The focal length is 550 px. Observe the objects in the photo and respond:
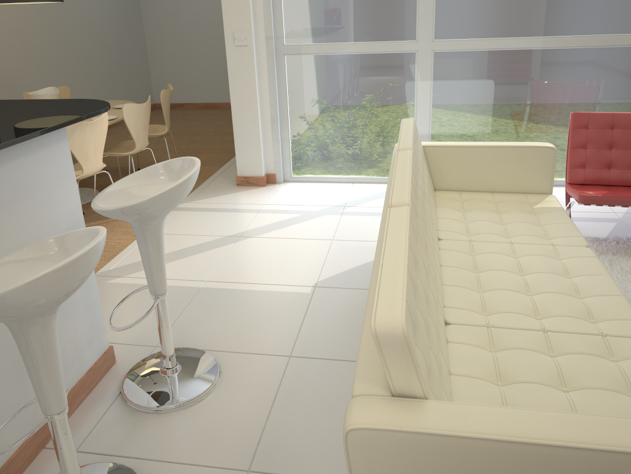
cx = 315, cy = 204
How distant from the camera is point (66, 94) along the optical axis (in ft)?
19.1

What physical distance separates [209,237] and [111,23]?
558 cm

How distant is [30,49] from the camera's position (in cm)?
649

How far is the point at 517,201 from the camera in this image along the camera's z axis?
3.27 m

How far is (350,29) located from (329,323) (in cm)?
281

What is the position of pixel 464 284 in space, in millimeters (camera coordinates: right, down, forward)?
(639, 342, 2331)

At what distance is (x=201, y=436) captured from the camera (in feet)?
7.13

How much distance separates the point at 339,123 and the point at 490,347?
11.0ft

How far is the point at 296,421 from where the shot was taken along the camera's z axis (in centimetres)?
223

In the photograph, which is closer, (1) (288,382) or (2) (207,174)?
(1) (288,382)

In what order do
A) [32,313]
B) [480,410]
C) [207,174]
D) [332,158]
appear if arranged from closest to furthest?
[480,410], [32,313], [332,158], [207,174]

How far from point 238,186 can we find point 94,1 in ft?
14.5

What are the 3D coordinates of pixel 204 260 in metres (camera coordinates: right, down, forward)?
(-0.75, 0.38, 3.70)

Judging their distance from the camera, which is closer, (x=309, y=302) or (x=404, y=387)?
(x=404, y=387)

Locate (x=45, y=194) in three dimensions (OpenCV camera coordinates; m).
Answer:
(-1.06, -0.04, 2.14)

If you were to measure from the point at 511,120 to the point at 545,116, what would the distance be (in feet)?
0.91

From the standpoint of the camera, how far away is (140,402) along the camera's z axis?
2332mm

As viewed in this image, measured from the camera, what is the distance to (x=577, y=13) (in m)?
4.36

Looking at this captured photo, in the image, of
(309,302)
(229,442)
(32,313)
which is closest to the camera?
(32,313)

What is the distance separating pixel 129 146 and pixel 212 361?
3003 millimetres

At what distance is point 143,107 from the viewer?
4.69 metres

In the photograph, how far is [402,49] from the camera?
15.3ft

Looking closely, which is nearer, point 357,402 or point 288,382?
point 357,402
